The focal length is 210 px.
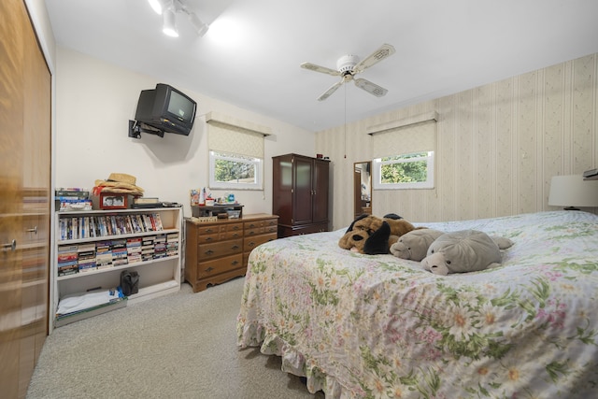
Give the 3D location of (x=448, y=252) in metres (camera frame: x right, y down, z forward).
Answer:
(0.74, 0.26, 1.04)

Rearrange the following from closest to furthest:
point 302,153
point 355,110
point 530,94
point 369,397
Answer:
point 369,397
point 530,94
point 355,110
point 302,153

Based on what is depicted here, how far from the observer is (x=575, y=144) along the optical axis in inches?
89.5

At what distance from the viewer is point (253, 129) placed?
138 inches

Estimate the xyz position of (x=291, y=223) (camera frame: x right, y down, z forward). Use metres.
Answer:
(-0.12, 0.42, 3.67)

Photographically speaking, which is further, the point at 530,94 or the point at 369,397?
the point at 530,94

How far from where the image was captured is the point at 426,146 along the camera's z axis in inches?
127

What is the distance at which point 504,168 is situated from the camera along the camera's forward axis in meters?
2.68

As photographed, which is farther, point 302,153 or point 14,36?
point 302,153

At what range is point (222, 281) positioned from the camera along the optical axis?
279 cm

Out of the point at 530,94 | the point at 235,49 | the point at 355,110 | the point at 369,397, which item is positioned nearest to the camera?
the point at 369,397

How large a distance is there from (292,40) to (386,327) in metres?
2.35

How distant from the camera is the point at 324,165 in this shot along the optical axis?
419cm

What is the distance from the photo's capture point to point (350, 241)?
1.49 meters

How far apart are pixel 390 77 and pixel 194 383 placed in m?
3.44

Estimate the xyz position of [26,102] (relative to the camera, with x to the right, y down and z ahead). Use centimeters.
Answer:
(-158, -56, 122)

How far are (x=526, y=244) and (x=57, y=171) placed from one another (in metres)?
3.95

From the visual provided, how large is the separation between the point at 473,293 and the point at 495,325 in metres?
0.11

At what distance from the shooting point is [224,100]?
325 centimetres

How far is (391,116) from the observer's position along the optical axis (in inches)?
143

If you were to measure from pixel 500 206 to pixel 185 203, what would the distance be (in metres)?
4.16

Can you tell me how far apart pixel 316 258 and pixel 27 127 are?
6.14ft

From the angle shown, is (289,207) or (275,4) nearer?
(275,4)
